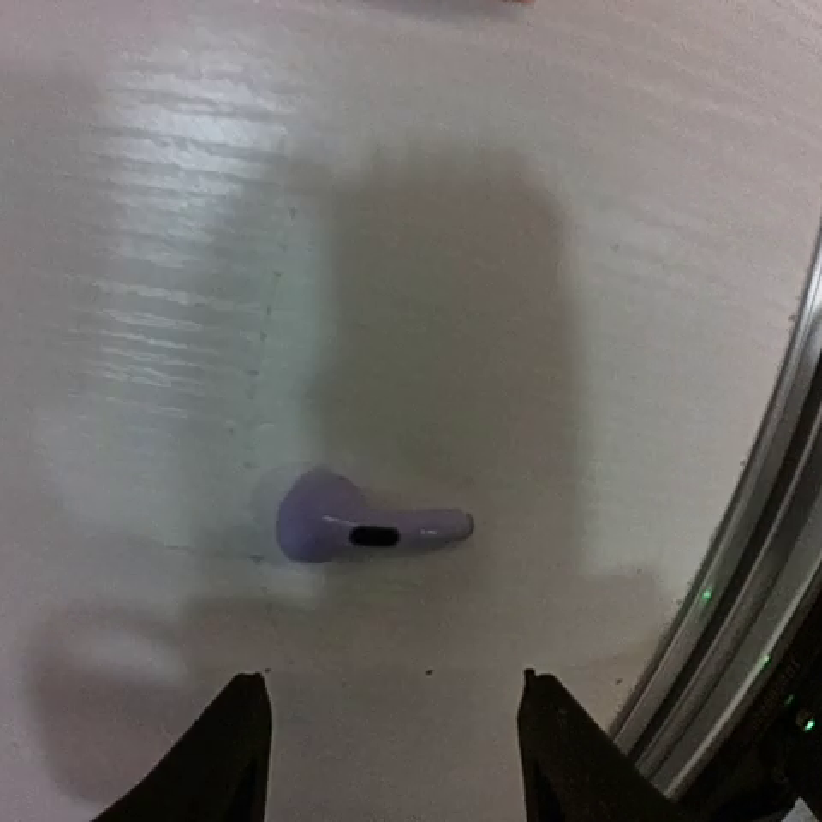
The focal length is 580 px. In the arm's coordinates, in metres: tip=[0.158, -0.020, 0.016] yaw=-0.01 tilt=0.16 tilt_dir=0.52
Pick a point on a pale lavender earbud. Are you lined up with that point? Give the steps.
Pale lavender earbud: pixel (365, 523)
Where the gripper would land: (381, 639)
Gap right in the picture ~ -0.002 m
Gap up in the picture ~ 0.029 m
Picture right, in the arm's axes = (cos(yaw), sin(yaw)) = (cos(-0.01), sin(-0.01)) = (1.000, -0.010)
Picture up, in the arm's axes = (-sin(yaw), cos(yaw)) = (0.010, 1.000)
Move = gap right * picture right + gap up * picture up = -0.002 * (1.000, -0.010) + 0.029 * (0.010, 1.000) = (-0.002, 0.029) m
Goal = tip + move = (0.158, -0.020) + (-0.002, 0.029) = (0.156, 0.009) m
Length of the move = sqrt((-0.002)**2 + 0.029**2) = 0.029 m
Lined up (within 0.02 m)? 0.029 >= 0.02, so no
